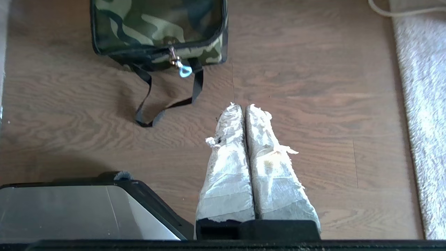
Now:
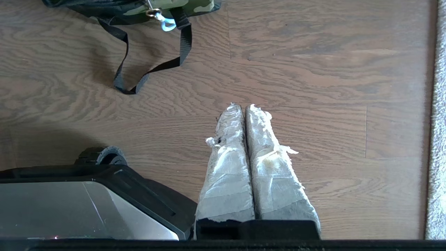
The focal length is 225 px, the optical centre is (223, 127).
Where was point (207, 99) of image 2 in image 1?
[213, 133]
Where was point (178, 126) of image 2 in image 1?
[187, 156]
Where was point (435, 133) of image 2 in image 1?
[417, 165]
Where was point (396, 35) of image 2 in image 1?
[369, 82]
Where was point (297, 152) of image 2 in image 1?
hidden
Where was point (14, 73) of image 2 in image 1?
[51, 109]
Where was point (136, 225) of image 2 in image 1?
[147, 229]
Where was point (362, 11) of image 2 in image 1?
[339, 64]
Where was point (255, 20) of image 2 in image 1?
[254, 70]
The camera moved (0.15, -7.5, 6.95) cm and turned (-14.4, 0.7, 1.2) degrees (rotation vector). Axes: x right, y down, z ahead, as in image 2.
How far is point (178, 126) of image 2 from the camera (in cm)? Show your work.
Same point in image 1: (187, 156)
Lens distortion: small
Without the rotation = (187, 156) rotated by (14.4, -0.7, -1.2) degrees = (184, 100)
Parallax in y = 100 - 126 = -26 px
Pixels from centre = 100 - 127 = -27 px
Depth = (focal length * move down - pixels from centre * move ahead) / parallax = (225 * (-7.5) - (-27) * 6.95) / (-26) = (-1687.5 - (-187.65)) / (-26) = -1499.85 / (-26) = 57.7 cm
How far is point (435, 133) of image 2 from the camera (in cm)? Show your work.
Same point in image 1: (417, 165)
Lens distortion: small
Without the rotation = (417, 165) rotated by (14.4, -0.7, -1.2) degrees = (411, 104)
Parallax in y = 104 - 133 = -29 px
Pixels from centre = 104 - 127 = -23 px
Depth = (focal length * move down - pixels from centre * move ahead) / parallax = (225 * (-7.5) - (-23) * 6.95) / (-29) = (-1687.5 - (-159.85)) / (-29) = -1527.65 / (-29) = 52.7 cm
